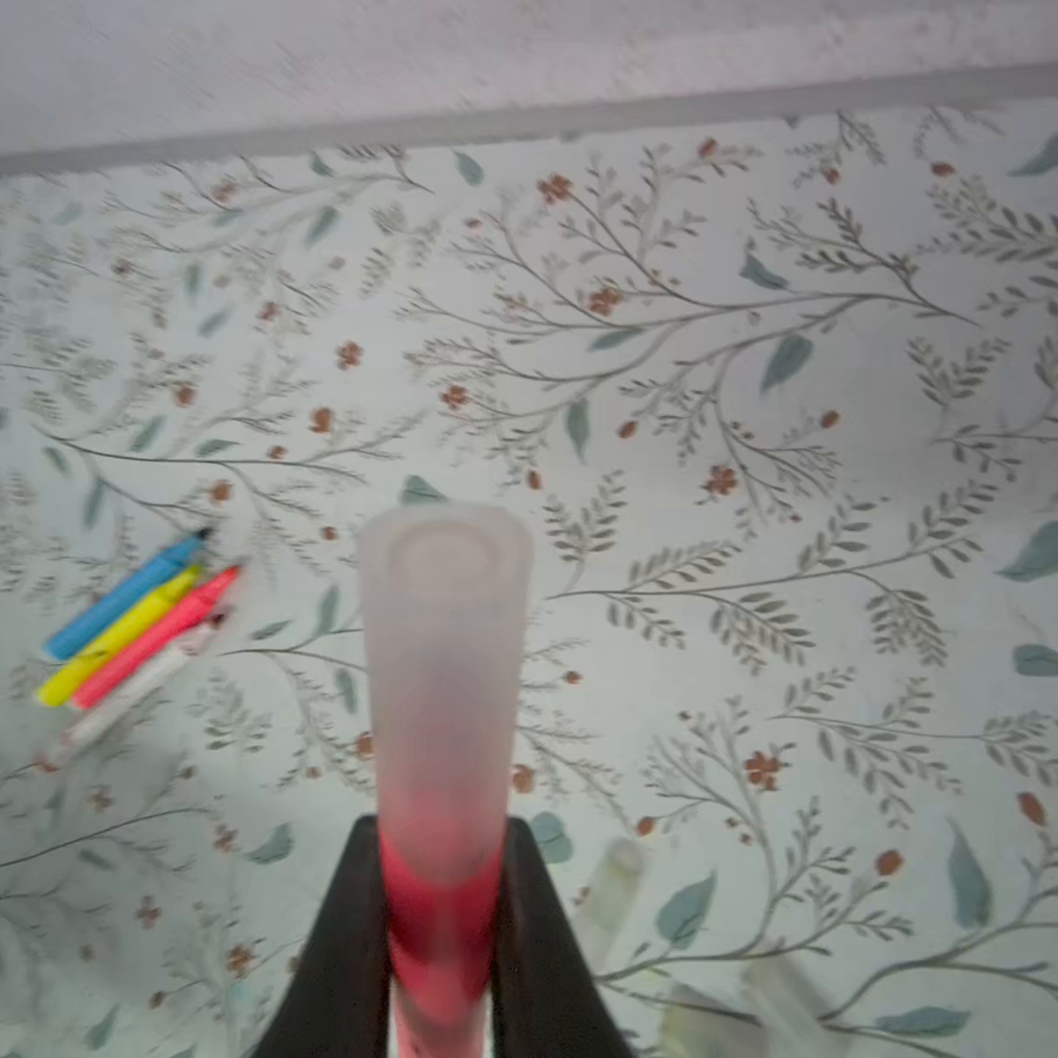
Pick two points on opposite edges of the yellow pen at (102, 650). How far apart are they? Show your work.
True span ≈ 11.8 cm
Endpoints: (42, 702), (199, 567)
Apparent span = √((199 - 42)² + (702 - 567)²) = 207 px
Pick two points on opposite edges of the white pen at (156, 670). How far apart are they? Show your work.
True span ≈ 14.4 cm
Endpoints: (40, 768), (224, 614)
Apparent span = √((224 - 40)² + (768 - 614)²) = 240 px
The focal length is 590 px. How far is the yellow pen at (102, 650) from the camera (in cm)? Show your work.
Distance from the camera = focal length × true span / apparent span = 590 × 11.8 / 207 = 33.6 cm
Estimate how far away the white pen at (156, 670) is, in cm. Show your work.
Distance from the camera = focal length × true span / apparent span = 590 × 14.4 / 240 = 35.4 cm
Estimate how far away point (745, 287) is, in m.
0.29
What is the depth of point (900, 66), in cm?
29.5
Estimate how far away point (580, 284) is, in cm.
31.4
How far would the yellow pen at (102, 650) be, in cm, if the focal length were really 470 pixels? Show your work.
Distance from the camera = focal length × true span / apparent span = 470 × 11.8 / 207 = 26.8 cm
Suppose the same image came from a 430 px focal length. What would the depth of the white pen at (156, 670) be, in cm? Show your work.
Distance from the camera = focal length × true span / apparent span = 430 × 14.4 / 240 = 25.8 cm
